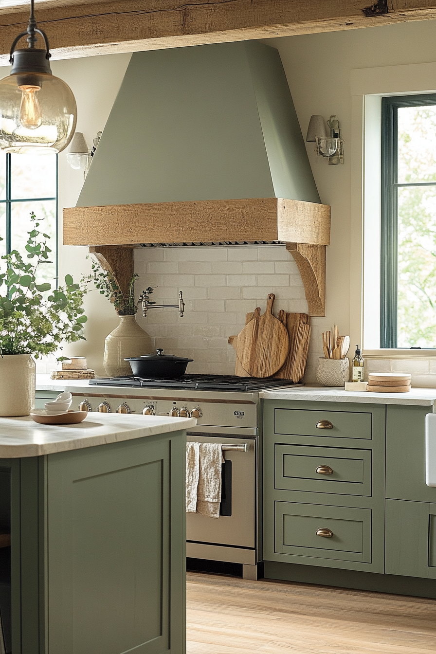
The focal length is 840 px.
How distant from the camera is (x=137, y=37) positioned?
390 cm

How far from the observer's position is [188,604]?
422cm

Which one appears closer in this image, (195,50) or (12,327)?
(12,327)

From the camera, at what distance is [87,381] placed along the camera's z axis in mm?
5273

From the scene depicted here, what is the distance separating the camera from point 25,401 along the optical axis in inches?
127

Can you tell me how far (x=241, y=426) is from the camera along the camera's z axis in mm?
4562

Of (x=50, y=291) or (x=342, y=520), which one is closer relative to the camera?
(x=342, y=520)

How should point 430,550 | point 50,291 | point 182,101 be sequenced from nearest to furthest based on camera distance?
point 430,550
point 182,101
point 50,291

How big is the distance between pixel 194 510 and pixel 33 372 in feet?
5.62

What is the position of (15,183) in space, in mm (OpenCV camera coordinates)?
(-1499, -1060, 6250)

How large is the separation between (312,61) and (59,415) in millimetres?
3131

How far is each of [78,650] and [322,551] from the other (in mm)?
2079

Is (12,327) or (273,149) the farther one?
(273,149)

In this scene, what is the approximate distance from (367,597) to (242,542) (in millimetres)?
713

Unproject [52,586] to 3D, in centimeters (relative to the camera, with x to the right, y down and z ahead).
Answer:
(-50, 79, 257)

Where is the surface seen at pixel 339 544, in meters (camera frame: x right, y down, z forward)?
(0.64, 1.15, 4.45)

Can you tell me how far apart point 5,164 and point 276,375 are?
8.86 feet

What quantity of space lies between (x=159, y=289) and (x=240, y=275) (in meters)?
0.61

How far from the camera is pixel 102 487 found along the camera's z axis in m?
2.82

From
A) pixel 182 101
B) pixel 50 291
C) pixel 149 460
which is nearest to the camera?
pixel 149 460

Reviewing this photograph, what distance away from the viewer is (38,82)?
8.04ft

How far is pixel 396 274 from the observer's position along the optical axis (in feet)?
17.1

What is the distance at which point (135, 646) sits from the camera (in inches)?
116
